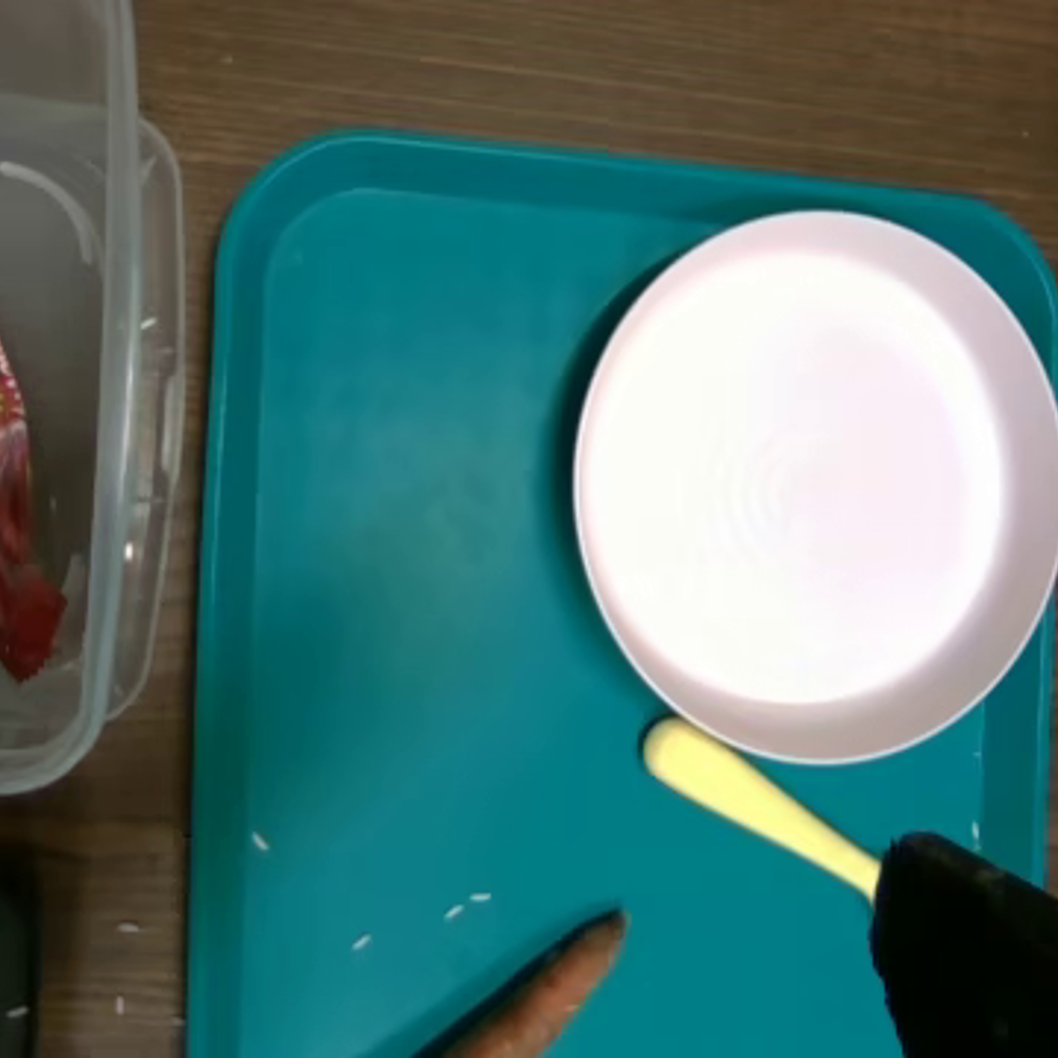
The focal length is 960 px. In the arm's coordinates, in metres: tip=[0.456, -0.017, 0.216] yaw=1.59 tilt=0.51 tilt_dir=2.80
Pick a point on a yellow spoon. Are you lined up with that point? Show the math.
Yellow spoon: at (692, 762)
Spot straight below the gripper: (288, 647)
Gap right in the picture ≈ 0.136 m
Gap up in the picture ≈ -0.040 m
Picture right, in the arm's axes = (cos(yaw), sin(yaw)) = (cos(1.59), sin(1.59)) = (-0.019, 1.000)
Picture up, in the arm's axes = (-sin(yaw), cos(yaw)) = (-1.000, -0.019)
Move = gap right · picture right + gap up · picture up = 0.136 · (-0.019, 1.000) + (-0.040) · (-1.000, -0.019) = (0.037, 0.137) m
New position = tip + move = (0.456, -0.017) + (0.037, 0.137) = (0.493, 0.120) m
Distance to move = √(0.037² + 0.137²) = 0.142 m
Lined up (within 0.02 m)? 0.142 ≥ 0.02, so no
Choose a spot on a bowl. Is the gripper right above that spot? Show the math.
Bowl: at (821, 474)
Spot straight below the gripper: (288, 647)
Gap right in the picture ≈ 0.188 m
Gap up in the picture ≈ 0.060 m
Picture right, in the arm's axes = (cos(yaw), sin(yaw)) = (cos(1.59), sin(1.59)) = (-0.019, 1.000)
Picture up, in the arm's axes = (-sin(yaw), cos(yaw)) = (-1.000, -0.019)
Move = gap right · picture right + gap up · picture up = 0.188 · (-0.019, 1.000) + 0.060 · (-1.000, -0.019) = (-0.064, 0.187) m
New position = tip + move = (0.456, -0.017) + (-0.064, 0.187) = (0.392, 0.170) m
Distance to move = √((-0.064)² + 0.187²) = 0.198 m
Lined up (within 0.02 m)? 0.198 ≥ 0.02, so no
